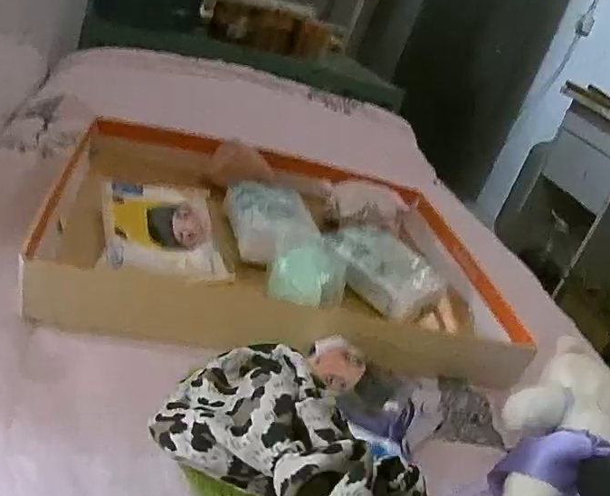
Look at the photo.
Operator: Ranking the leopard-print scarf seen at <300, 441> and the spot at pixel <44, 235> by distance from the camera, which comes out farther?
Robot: The spot at pixel <44, 235>.
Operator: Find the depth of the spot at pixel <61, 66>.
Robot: 0.717 m.
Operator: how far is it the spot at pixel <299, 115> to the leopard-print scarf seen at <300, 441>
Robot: 0.684 m.
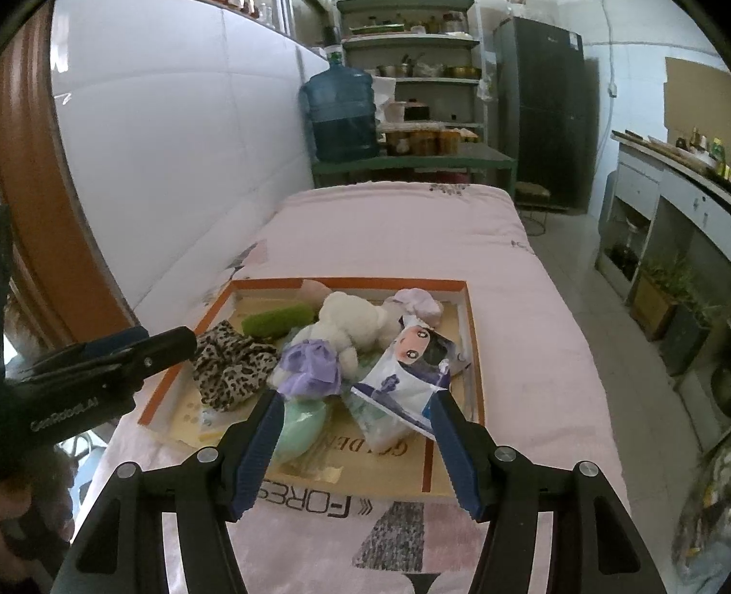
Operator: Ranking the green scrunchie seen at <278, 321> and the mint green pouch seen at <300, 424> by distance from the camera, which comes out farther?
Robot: The green scrunchie.
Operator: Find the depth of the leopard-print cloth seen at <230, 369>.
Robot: 0.238 m.
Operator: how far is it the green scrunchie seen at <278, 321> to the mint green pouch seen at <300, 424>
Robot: 0.112 m.
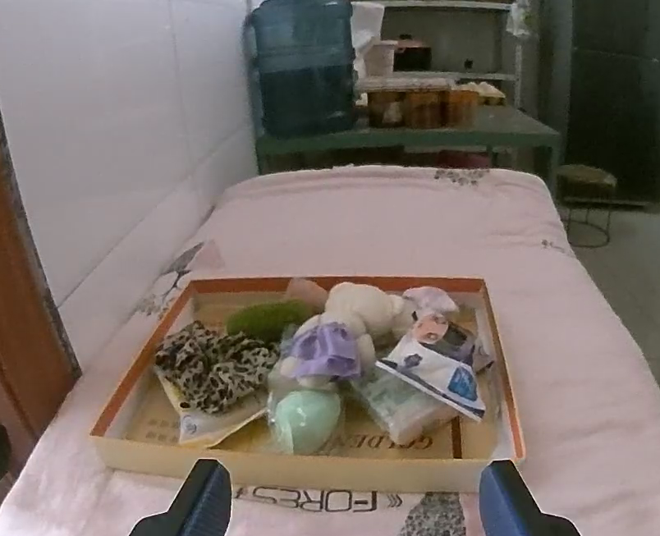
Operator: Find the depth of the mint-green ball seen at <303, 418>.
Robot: 0.321 m.
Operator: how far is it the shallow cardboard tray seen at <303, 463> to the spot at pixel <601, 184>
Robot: 1.929 m.
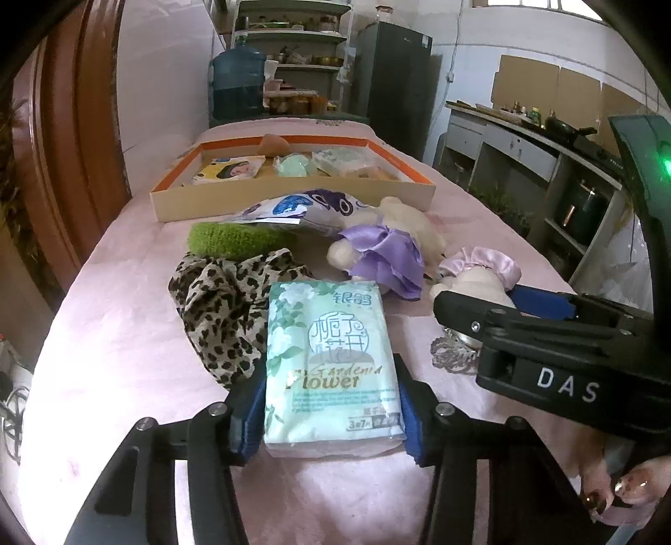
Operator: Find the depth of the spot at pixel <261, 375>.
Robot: 0.094 m.
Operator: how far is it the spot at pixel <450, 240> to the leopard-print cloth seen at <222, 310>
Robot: 0.213 m.
